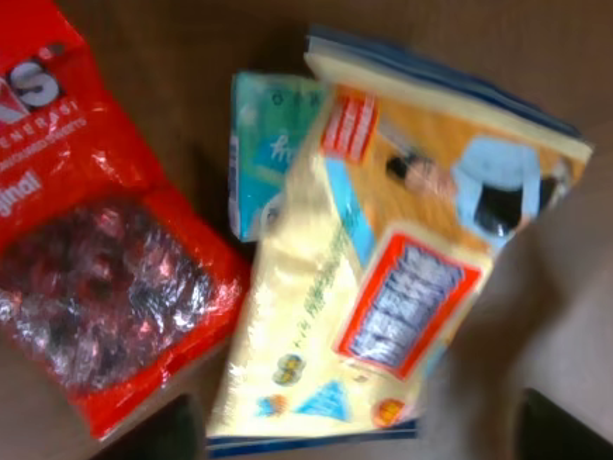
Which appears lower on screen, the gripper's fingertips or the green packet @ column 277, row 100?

the gripper's fingertips

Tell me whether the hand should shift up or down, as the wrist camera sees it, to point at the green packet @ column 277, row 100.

up

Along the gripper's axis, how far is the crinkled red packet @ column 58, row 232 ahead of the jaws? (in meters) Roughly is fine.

0.10

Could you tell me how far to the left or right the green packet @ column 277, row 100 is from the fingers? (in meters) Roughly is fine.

left by 0.04

